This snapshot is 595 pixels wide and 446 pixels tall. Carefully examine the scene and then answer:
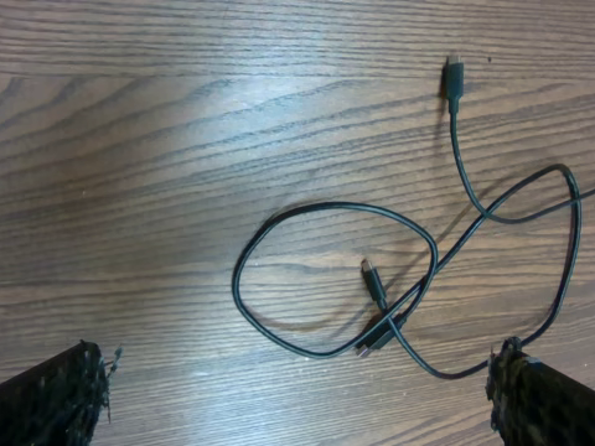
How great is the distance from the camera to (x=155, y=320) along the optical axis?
10.73 inches

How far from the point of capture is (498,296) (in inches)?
13.36

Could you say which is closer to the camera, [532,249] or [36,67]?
[36,67]

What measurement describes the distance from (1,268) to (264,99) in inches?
7.49

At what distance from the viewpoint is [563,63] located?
0.30 m

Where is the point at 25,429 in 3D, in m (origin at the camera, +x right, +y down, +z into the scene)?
(-0.047, 0.036, 0.070)

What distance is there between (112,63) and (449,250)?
0.27 m

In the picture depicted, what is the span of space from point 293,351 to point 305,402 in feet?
0.16

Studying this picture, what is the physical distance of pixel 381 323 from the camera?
12.09 inches

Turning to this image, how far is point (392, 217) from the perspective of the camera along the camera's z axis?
0.30 metres

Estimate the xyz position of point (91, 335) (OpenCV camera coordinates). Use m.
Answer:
(-0.135, 0.073, 0.264)

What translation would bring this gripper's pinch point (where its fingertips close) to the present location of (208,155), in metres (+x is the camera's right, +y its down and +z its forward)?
(-0.057, -0.077, 0.163)

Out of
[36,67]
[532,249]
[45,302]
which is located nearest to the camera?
[36,67]

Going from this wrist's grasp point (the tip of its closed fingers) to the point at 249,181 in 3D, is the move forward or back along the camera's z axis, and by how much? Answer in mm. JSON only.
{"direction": "forward", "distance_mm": 172}

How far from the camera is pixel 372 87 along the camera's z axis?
273mm

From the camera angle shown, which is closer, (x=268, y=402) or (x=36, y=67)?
(x=36, y=67)

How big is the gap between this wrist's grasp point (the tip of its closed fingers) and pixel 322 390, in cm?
24.4

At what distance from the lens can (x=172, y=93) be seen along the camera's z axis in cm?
24.5

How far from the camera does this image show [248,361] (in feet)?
0.97

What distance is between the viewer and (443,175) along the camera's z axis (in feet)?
0.99

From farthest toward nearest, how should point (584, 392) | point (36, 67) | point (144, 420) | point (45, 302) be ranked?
point (144, 420)
point (45, 302)
point (36, 67)
point (584, 392)

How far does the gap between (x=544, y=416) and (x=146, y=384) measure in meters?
0.27

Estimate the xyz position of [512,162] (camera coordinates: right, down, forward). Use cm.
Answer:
(17.0, -4.7, 31.3)

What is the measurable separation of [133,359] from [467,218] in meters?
0.27

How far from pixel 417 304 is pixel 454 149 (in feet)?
0.40

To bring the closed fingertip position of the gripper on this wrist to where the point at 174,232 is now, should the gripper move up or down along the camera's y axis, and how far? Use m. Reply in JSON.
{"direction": "up", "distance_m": 0.028}

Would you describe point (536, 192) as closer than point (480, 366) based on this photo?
Yes
